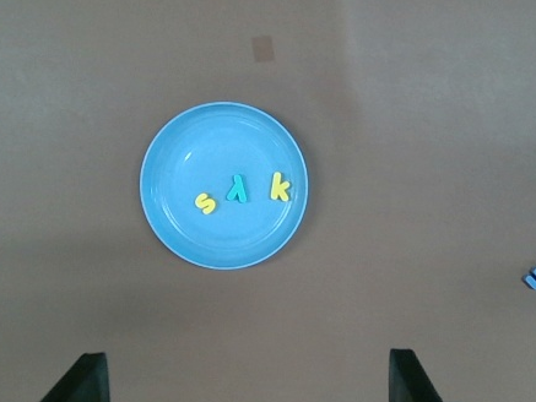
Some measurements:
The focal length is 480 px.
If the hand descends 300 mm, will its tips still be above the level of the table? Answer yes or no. Yes
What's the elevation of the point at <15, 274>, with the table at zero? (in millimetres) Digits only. 0
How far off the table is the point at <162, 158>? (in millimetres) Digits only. 16
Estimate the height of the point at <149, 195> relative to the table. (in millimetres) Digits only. 20
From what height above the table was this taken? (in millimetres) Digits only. 579
